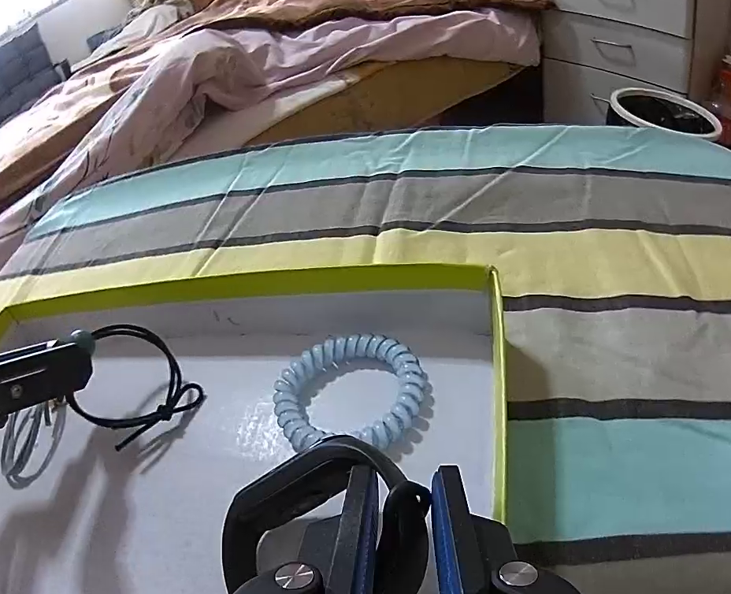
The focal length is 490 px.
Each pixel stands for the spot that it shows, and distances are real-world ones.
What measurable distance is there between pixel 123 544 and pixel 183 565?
30 millimetres

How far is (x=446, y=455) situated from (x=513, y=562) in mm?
80

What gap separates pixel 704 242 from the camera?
0.195 meters

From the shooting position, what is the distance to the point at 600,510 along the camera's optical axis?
12.5 cm

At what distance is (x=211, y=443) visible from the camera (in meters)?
0.174

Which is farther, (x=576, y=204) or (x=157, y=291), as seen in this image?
(x=576, y=204)

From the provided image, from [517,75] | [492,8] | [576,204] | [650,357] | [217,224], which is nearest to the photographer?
[650,357]

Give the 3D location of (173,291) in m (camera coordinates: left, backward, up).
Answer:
(0.086, -0.206, 0.004)

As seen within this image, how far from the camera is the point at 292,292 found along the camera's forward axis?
7.56 inches

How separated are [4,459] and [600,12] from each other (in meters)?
1.229

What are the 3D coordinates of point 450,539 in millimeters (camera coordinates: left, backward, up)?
(-15, -79, -43)

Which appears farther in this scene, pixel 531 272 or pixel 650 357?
pixel 531 272

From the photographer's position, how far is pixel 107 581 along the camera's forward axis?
0.454ft

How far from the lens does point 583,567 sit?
0.114 meters

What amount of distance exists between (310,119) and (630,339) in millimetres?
767

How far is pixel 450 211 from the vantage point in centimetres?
24.7

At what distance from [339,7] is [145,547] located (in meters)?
1.026

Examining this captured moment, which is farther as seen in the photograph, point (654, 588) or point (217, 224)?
point (217, 224)

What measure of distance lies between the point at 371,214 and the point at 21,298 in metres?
0.274

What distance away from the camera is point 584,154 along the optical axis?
10.35 inches

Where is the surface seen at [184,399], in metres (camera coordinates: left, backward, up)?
(0.077, -0.192, -0.041)

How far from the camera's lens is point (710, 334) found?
0.159m

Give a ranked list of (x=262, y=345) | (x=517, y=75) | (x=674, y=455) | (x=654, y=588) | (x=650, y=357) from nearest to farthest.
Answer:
(x=654, y=588), (x=674, y=455), (x=650, y=357), (x=262, y=345), (x=517, y=75)
